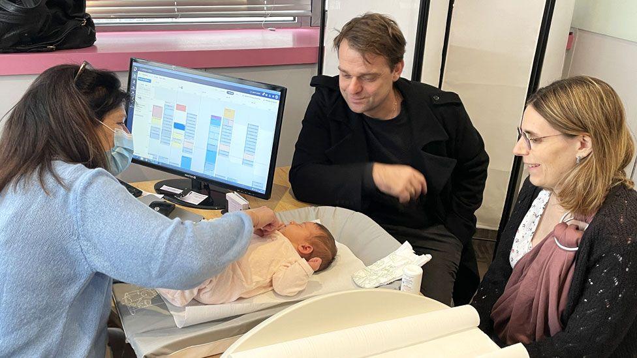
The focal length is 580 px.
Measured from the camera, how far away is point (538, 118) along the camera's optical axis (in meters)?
1.52

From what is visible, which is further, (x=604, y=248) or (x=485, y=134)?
(x=485, y=134)

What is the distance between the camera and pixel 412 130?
2035mm

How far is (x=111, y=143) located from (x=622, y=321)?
129cm

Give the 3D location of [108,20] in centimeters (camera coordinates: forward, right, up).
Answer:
(261, -95, 72)

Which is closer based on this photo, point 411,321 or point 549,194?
point 411,321

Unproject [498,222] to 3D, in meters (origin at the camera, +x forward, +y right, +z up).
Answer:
(2.92, 0.91, -0.22)

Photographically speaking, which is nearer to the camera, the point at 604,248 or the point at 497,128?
the point at 604,248

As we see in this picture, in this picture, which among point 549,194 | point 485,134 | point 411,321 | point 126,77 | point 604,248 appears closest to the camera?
point 411,321

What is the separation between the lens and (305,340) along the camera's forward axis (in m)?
1.03

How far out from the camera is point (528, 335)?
1.60 m

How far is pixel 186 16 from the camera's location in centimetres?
275

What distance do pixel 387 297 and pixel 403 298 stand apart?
4cm

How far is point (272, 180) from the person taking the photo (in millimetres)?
1852

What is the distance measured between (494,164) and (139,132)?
5.51 ft

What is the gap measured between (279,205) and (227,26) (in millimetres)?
1247

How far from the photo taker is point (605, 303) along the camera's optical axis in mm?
1377

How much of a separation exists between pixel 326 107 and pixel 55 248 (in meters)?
1.17

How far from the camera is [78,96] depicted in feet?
4.00

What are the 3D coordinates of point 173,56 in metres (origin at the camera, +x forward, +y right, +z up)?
(2.30, -0.58, 0.49)

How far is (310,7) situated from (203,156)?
1310mm

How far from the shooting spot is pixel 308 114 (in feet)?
6.89

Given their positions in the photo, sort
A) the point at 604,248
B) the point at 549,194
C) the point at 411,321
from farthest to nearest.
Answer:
the point at 549,194 > the point at 604,248 > the point at 411,321
